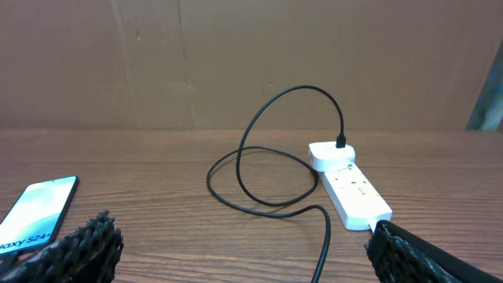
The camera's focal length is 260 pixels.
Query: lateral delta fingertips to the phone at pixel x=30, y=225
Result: 29.8 cm to the left
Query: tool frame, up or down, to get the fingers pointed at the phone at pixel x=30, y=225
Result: Down
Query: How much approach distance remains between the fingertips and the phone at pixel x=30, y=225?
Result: About 18.9 cm
